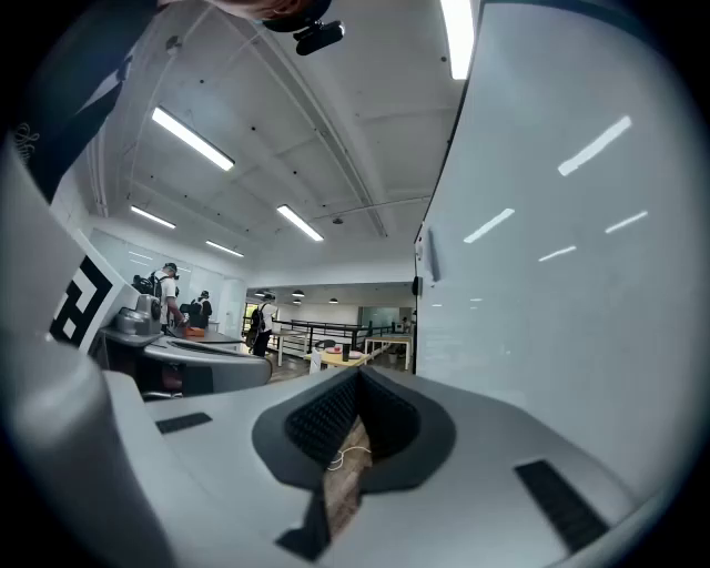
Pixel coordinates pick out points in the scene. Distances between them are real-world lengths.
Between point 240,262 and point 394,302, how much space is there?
542.5 centimetres

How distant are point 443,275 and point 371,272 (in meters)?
3.502

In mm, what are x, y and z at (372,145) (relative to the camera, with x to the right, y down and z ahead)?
(187, -1954, 1958)

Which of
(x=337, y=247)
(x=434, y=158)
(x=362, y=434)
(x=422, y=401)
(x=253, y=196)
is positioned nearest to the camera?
(x=422, y=401)

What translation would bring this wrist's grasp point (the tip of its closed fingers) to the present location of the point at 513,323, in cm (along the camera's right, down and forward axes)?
(28.3, 1.6, 12.8)

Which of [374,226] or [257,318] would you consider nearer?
[257,318]

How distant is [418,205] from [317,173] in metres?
2.003

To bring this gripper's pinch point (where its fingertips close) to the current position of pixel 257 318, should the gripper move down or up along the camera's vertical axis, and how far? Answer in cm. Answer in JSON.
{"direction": "down", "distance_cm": 68.7}

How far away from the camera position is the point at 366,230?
4069 mm

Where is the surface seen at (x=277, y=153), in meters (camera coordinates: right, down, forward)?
(-1.286, -2.093, 2.119)

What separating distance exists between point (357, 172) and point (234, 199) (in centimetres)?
282.8

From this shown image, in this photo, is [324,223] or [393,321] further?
[393,321]

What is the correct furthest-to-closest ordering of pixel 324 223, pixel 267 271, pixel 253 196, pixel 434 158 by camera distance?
pixel 267 271, pixel 324 223, pixel 253 196, pixel 434 158

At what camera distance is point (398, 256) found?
3961 mm

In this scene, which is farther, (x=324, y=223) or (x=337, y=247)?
(x=337, y=247)

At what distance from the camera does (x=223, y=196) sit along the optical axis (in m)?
2.907

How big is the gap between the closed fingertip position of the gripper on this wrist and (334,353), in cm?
207.3

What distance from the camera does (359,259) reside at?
427.8 cm

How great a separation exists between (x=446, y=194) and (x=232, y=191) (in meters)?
4.091

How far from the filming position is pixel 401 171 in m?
2.350

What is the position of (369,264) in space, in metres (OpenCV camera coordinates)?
(0.279, -0.514, 4.161)

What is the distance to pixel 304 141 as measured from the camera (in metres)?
1.968

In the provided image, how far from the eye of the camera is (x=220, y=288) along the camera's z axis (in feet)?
16.021

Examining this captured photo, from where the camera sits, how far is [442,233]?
61.8cm

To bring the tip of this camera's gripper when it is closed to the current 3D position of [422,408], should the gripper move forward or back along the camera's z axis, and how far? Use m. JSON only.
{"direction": "back", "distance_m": 0.050}

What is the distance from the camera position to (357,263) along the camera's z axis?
14.015 feet

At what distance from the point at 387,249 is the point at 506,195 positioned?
3951 millimetres
